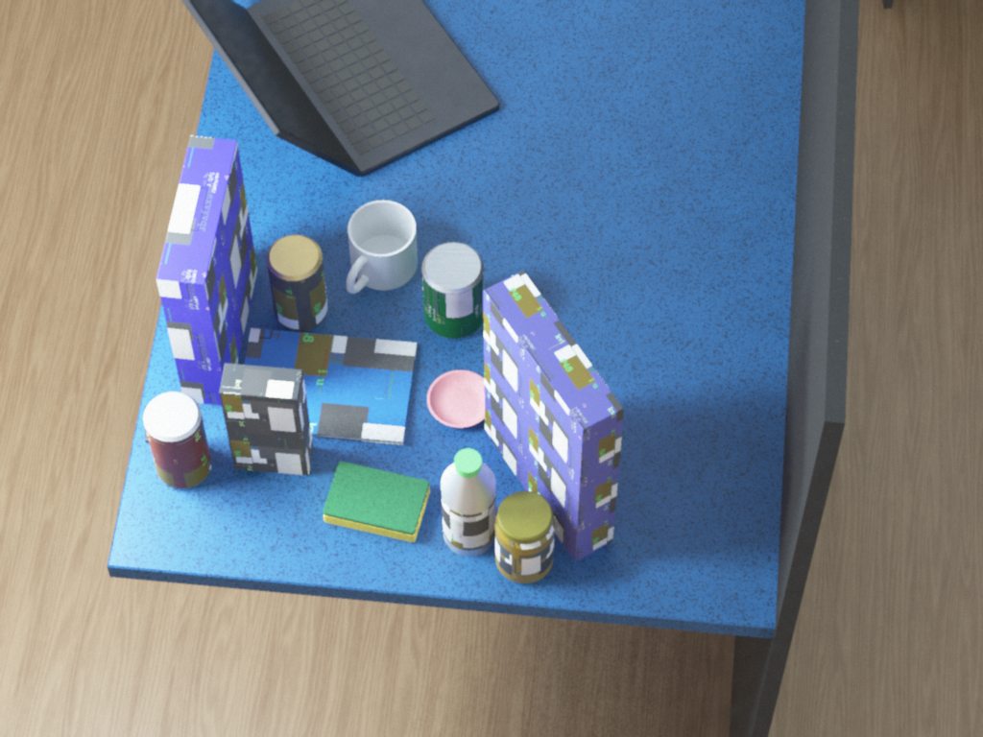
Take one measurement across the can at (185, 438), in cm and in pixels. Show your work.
Actual size ≈ 6.4 cm
Opposite edges: (150, 446), (205, 434)
Apparent size = √((205 - 150)² + (446 - 434)²) = 56 px
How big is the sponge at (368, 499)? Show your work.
Actual size ≈ 11.4 cm
Opposite edges: (329, 490), (424, 512)
Apparent size = √((424 - 329)² + (512 - 490)²) = 98 px
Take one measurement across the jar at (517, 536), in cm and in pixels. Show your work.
Actual size ≈ 6.4 cm
Opposite edges: (495, 536), (553, 536)
Apparent size = 553 - 495 = 58 px
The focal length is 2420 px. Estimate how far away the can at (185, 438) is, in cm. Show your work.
Depth = focal length × actual size / apparent size = 2420 × 6.4 / 56 = 276.6 cm
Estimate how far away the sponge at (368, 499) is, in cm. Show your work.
Depth = focal length × actual size / apparent size = 2420 × 11.4 / 98 = 281.5 cm
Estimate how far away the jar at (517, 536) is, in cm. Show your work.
Depth = focal length × actual size / apparent size = 2420 × 6.4 / 58 = 267.0 cm
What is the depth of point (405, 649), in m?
3.587
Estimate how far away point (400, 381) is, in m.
2.910
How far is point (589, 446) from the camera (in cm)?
257.0
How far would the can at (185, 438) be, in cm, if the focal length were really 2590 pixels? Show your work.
Depth = focal length × actual size / apparent size = 2590 × 6.4 / 56 = 296.0 cm
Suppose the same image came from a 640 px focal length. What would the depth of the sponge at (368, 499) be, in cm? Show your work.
Depth = focal length × actual size / apparent size = 640 × 11.4 / 98 = 74.4 cm
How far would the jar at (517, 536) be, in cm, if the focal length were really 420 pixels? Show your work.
Depth = focal length × actual size / apparent size = 420 × 6.4 / 58 = 46.3 cm
